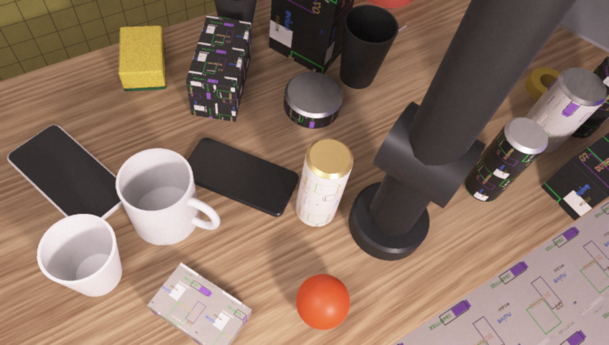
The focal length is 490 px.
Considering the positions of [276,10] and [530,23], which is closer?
[530,23]

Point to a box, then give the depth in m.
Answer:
(199, 308), 0.542 m

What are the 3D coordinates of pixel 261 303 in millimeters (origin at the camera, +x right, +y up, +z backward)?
(-51, -155, -579)

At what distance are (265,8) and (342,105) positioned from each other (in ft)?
0.762

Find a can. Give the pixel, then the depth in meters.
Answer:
[323, 181], 0.530 meters

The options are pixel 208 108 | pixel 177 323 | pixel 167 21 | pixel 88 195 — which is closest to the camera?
pixel 177 323

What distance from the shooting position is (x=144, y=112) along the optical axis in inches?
27.50

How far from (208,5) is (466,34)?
849mm

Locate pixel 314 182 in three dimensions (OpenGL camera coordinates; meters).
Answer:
(0.012, -0.012, -0.540)

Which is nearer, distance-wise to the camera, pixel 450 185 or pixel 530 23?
pixel 530 23

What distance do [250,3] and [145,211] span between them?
1.200 ft

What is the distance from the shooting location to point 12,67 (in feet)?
3.067

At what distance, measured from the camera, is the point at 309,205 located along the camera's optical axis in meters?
0.588

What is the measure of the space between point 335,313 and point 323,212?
0.407 ft

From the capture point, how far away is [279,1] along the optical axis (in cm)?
69.7

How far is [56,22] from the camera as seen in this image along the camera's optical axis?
0.910 metres

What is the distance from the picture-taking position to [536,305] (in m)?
1.309

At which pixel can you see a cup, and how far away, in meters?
[363, 53], 0.683 meters

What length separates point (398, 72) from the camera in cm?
78.8

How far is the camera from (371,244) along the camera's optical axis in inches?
23.52
